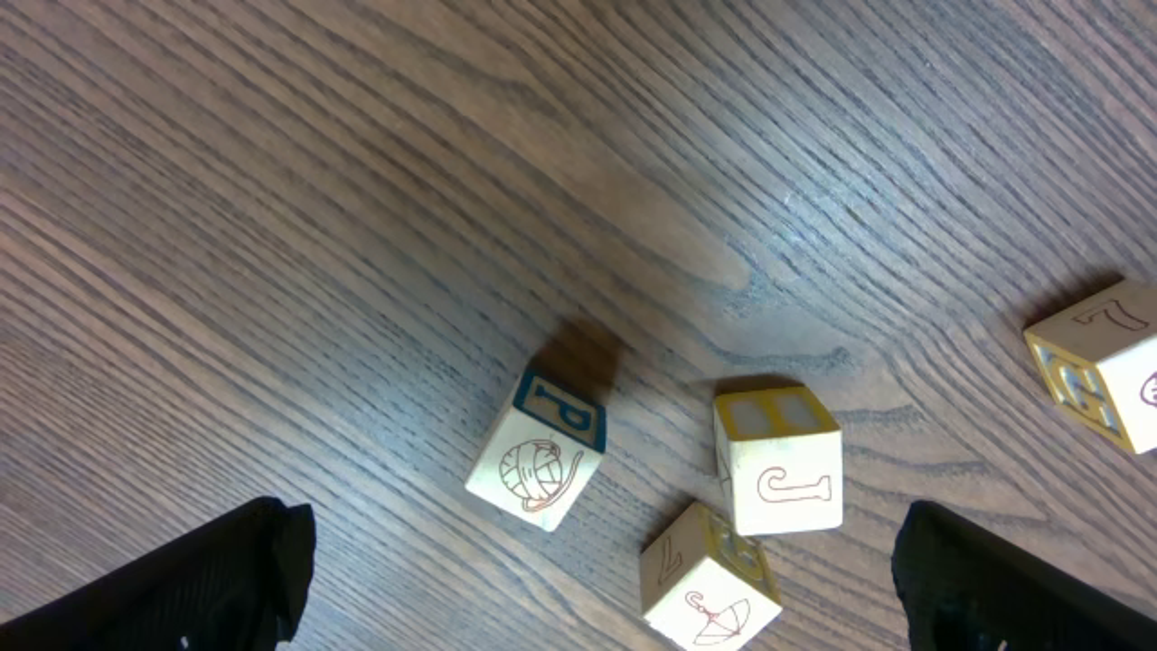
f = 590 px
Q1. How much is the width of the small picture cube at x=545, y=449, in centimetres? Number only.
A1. 3.0

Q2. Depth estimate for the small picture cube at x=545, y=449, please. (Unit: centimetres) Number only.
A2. 16.1

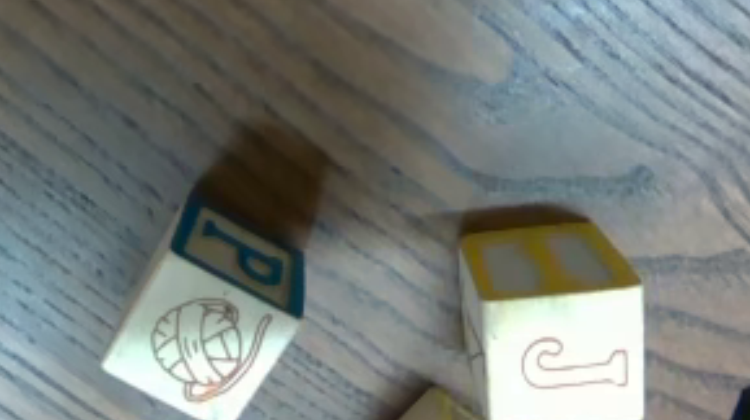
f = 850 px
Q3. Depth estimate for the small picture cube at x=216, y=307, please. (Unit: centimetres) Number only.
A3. 16.1

